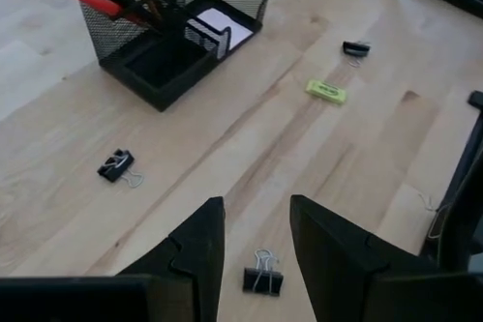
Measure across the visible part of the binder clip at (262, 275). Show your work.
True size ~ 3.6 cm
Edge pixels: (260, 292), (267, 251)
Size in the image = sqrt((267 - 260)**2 + (292 - 251)**2) = 42 px
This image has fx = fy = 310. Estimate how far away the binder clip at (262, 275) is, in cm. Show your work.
Distance = focal length * true size / size in the image = 310 * 3.6 / 42 = 26.6 cm
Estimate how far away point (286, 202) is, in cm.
31.9
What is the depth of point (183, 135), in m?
0.35
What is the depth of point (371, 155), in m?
0.36
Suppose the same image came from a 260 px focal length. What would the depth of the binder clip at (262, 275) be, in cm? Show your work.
Distance = focal length * true size / size in the image = 260 * 3.6 / 42 = 22.3 cm
